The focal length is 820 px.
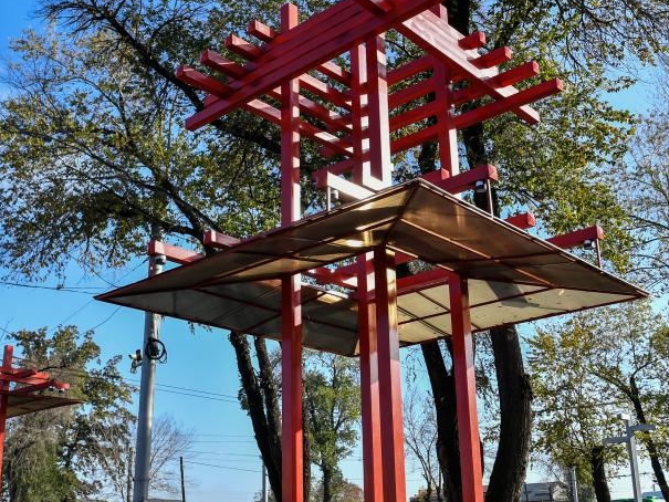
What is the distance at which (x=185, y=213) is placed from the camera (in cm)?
1621

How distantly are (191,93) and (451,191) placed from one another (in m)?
10.6

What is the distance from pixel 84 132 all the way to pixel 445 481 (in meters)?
9.64

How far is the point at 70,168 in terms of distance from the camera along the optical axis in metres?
16.3

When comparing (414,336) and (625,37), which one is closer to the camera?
(414,336)

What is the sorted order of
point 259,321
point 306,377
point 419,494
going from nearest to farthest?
point 259,321 < point 306,377 < point 419,494

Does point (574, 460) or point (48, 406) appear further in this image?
point (574, 460)

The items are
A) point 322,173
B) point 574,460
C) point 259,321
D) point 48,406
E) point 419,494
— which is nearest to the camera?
point 322,173

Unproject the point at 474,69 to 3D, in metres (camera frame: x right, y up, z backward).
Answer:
(1.24, 1.60, -7.28)

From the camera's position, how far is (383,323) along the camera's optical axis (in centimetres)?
602

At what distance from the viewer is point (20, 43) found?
57.8 feet

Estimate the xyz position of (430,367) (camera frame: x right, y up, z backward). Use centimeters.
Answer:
(148, -179, -1245)

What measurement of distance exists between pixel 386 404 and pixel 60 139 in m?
12.3

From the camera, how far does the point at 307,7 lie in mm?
16469

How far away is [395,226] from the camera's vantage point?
229 inches

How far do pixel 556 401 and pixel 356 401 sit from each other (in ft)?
81.9

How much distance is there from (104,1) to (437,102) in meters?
10.4

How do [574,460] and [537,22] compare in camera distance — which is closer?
[537,22]

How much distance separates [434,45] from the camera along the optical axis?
22.6ft

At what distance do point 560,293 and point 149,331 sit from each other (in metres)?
15.6

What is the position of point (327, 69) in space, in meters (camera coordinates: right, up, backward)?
(-0.06, 1.59, -7.29)

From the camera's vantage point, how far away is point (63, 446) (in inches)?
1825

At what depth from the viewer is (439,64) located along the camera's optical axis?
7.32 meters
